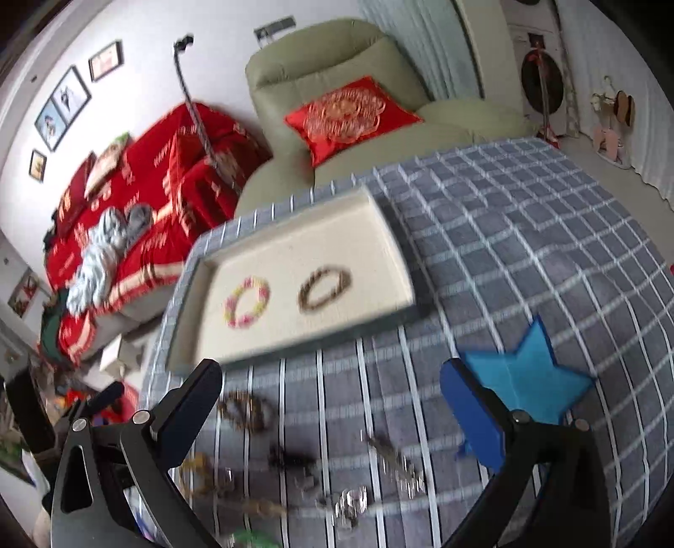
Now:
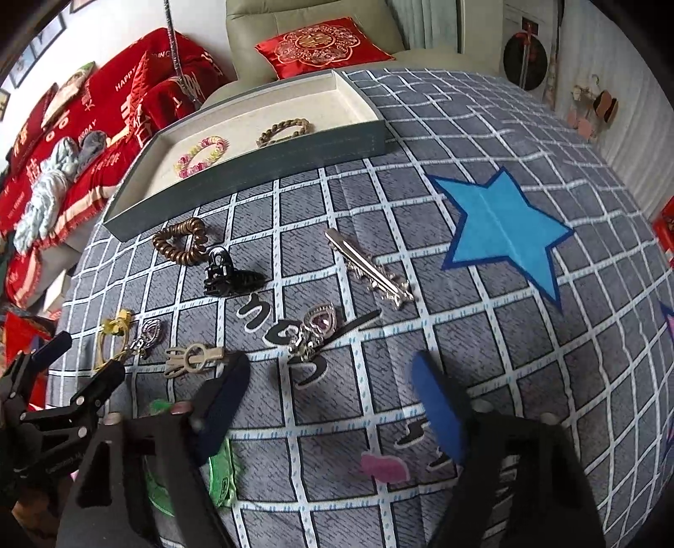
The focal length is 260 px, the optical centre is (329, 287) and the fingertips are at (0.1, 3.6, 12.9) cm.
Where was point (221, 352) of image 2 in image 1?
[285, 509]
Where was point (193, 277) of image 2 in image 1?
[256, 443]
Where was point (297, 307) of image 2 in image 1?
[339, 485]
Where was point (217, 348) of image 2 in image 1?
[282, 506]
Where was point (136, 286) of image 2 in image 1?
[206, 437]
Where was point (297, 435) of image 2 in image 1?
out of view
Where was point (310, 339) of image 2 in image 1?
[347, 510]
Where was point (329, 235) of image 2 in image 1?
[365, 436]
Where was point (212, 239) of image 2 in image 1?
[268, 412]
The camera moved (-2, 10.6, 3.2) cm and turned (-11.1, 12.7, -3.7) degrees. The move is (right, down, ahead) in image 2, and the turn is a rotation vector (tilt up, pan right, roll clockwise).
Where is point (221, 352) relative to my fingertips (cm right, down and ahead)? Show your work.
In image 1: (285, 509)
Lens distortion: too large to triangulate
Estimated depth ≈ 13.0 cm
Right of the camera ≈ -5.9 cm
Down from the camera ≈ 3.5 cm
Offset = (right, down, depth) − fingertips = (-5.9, 3.5, 13.0) − (0.1, 3.6, 12.9) = (-6.0, -0.1, 0.1) cm
Would the fingertips close on that exact spot? no
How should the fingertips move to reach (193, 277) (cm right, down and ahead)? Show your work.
In image 1: (256, 443)
Lens distortion: too large to triangulate
Estimated depth ≈ 17.1 cm
Right of the camera ≈ -10.0 cm
Down from the camera ≈ -0.8 cm
Offset = (right, down, depth) − fingertips = (-10.0, -0.8, 17.1) − (0.1, 3.6, 12.9) = (-10.1, -4.4, 4.2) cm
Would the fingertips close on that exact spot? no
